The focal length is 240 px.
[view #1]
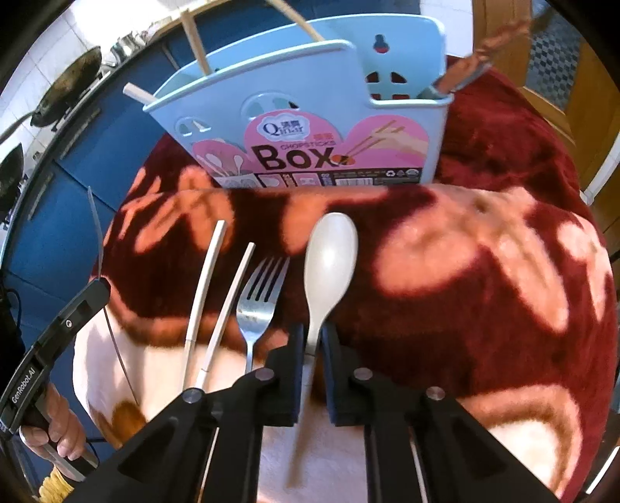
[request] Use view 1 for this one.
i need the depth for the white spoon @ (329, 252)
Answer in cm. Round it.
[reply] Roughly 13 cm
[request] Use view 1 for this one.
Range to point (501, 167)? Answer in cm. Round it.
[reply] Roughly 14 cm
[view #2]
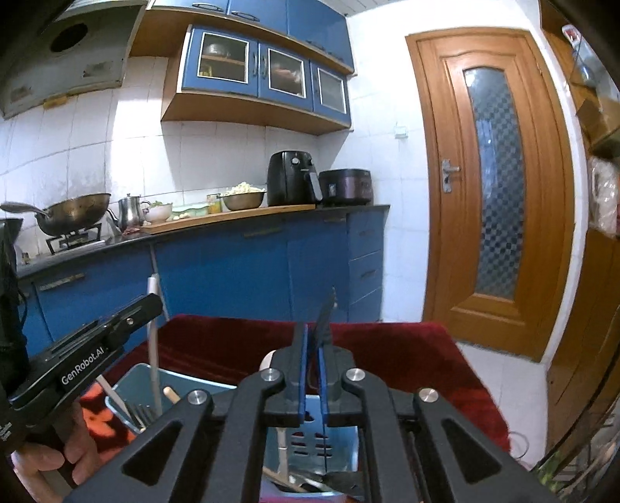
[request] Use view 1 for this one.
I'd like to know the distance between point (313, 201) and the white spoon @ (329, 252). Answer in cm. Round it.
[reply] Roughly 5 cm
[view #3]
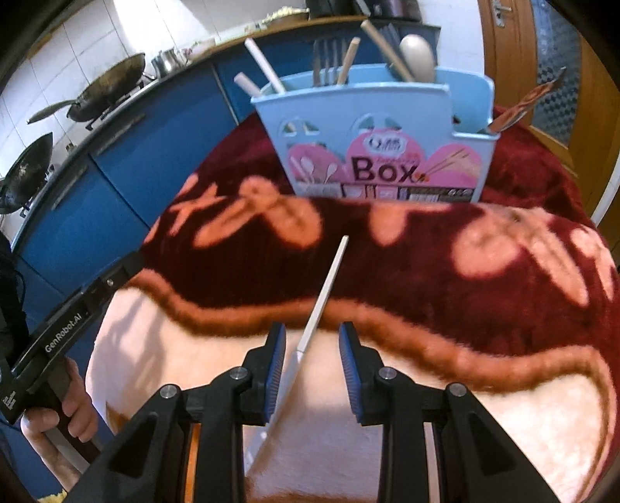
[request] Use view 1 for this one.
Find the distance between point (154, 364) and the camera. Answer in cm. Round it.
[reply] Roughly 15 cm
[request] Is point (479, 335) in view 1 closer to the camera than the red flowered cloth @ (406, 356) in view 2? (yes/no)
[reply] Yes
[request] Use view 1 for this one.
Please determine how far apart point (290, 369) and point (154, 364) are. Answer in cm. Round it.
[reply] Roughly 14 cm
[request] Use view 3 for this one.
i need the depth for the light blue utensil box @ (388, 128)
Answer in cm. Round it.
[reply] Roughly 14 cm
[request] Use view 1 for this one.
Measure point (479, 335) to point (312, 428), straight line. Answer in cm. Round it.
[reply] Roughly 10 cm
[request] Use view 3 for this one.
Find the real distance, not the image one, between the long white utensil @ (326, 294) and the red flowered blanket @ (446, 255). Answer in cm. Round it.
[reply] Roughly 9 cm
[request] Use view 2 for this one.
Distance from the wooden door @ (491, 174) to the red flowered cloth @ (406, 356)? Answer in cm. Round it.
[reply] Roughly 114 cm
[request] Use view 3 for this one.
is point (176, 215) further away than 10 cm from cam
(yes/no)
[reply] Yes
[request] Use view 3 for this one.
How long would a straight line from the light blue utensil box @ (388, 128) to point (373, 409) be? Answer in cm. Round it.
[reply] Roughly 16 cm
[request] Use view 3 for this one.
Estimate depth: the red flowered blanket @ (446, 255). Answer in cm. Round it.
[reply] Roughly 15 cm
